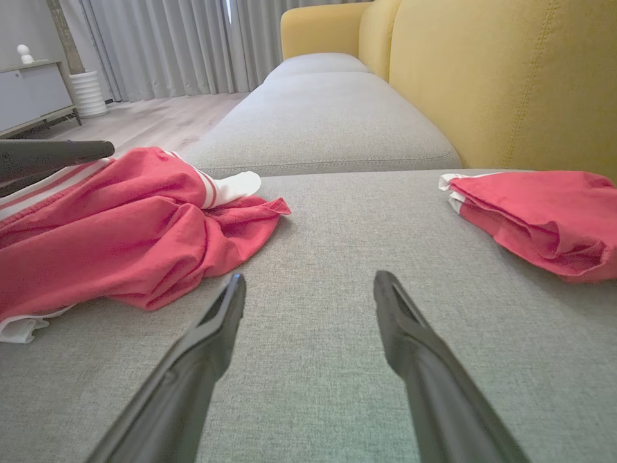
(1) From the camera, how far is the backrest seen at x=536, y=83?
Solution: About 47 centimeters.
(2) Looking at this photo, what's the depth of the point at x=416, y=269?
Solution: I'd estimate 23 centimeters.
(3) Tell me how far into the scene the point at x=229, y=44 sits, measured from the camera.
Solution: 328 centimeters from the camera.
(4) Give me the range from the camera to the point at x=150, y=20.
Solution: Approximately 318 centimeters.
